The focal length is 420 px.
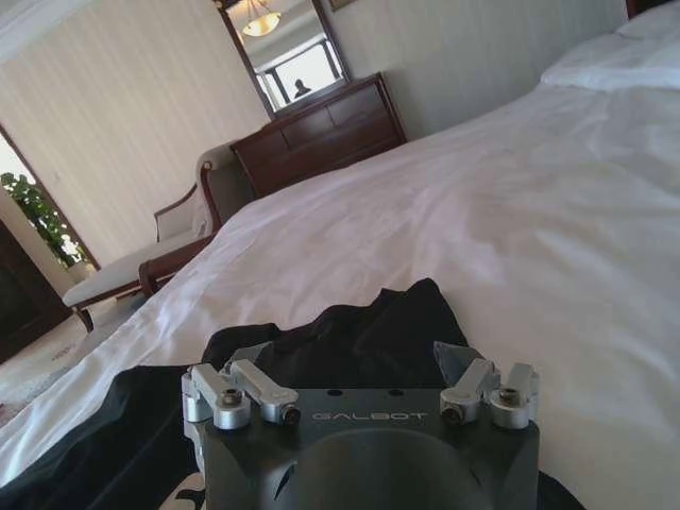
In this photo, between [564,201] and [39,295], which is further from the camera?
[39,295]

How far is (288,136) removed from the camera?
111.62 inches

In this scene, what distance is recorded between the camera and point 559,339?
0.974 feet

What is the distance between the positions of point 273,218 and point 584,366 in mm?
897

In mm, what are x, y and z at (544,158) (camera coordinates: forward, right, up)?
(594, 301, 143)

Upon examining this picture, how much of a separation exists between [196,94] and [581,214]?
3.416 meters

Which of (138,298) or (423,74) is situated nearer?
(423,74)

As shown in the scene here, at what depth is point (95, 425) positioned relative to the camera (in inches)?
16.18

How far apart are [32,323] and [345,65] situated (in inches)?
155.29

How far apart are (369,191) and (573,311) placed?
23.58 inches

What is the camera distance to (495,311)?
0.353m

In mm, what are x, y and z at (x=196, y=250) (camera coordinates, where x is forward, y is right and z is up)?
(1584, -531, 31)

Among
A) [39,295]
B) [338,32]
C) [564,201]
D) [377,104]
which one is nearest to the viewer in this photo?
[564,201]

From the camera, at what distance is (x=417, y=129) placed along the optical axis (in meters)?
3.118

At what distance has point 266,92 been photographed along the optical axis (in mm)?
3156

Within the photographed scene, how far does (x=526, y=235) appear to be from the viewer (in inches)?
16.90

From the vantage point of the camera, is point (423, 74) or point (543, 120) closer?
point (543, 120)

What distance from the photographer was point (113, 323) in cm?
341.9

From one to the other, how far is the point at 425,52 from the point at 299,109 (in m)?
0.988

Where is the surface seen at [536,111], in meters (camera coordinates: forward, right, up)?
(0.922, 0.449, 0.330)

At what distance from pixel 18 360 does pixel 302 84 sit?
3465 mm

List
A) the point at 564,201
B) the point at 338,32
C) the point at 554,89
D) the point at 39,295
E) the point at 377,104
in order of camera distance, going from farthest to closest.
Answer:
the point at 39,295, the point at 338,32, the point at 377,104, the point at 554,89, the point at 564,201

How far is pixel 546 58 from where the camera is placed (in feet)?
9.167
